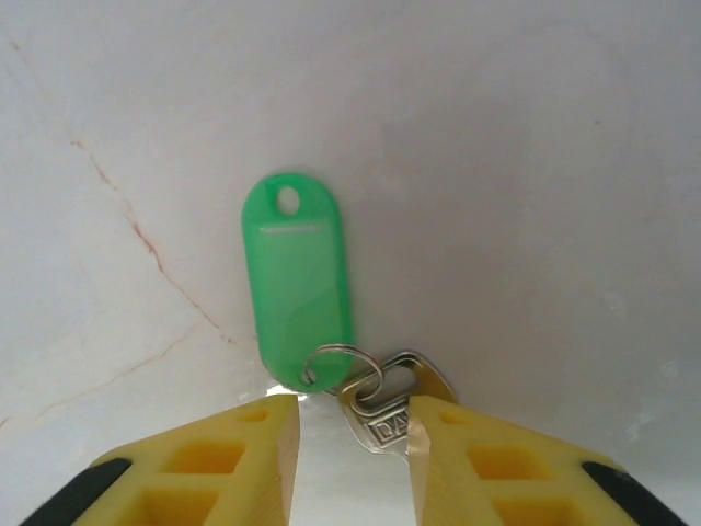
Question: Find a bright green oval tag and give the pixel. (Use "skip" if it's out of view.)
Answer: [296, 287]

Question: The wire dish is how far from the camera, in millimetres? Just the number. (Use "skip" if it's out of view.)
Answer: skip

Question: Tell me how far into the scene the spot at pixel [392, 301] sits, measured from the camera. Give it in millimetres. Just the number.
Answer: 91

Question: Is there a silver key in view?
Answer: yes

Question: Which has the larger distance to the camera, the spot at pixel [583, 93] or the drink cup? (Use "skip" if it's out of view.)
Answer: skip

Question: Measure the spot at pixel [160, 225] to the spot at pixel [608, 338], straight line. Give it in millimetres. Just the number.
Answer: 98

